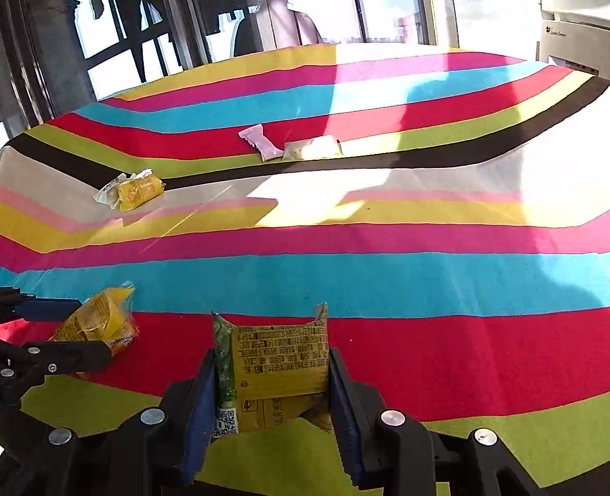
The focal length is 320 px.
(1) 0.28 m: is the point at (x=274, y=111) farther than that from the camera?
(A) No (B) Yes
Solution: B
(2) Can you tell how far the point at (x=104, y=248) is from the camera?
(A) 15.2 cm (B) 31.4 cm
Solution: B
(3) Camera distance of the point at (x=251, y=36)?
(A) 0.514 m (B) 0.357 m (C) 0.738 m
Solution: C
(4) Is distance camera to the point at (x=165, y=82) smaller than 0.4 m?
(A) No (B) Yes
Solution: A
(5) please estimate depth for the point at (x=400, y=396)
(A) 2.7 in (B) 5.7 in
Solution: B
